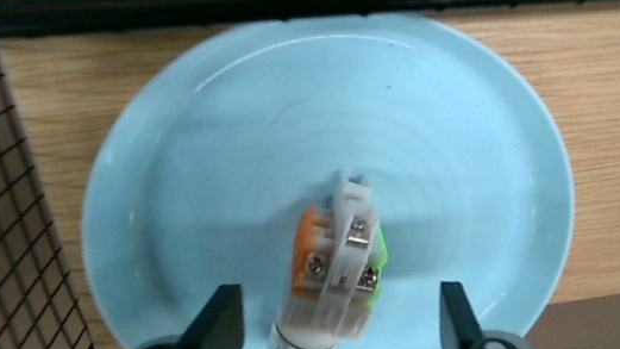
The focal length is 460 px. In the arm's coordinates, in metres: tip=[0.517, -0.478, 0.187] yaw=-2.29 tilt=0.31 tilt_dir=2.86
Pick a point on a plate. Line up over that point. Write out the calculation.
Plate: at (242, 135)
Going straight down, the gripper lands at: (342, 303)
Gap right in the picture ≈ -0.032 m
Gap up in the picture ≈ 0.053 m
Picture right, in the arm's axes = (cos(yaw), sin(yaw)) = (cos(-2.29), sin(-2.29)) = (-0.659, -0.752)
Picture up, in the arm's axes = (-sin(yaw), cos(yaw)) = (0.752, -0.659)
Move = gap right × picture right + gap up × picture up = -0.032 × (-0.659, -0.752) + 0.053 × (0.752, -0.659) = (0.061, -0.011) m
New position = tip + move = (0.517, -0.478) + (0.061, -0.011) = (0.578, -0.489) m
Distance to move = √(0.061² + (-0.011)²) = 0.062 m
Lined up before moving (within 0.02 m)? 0.062 ≥ 0.02, so no
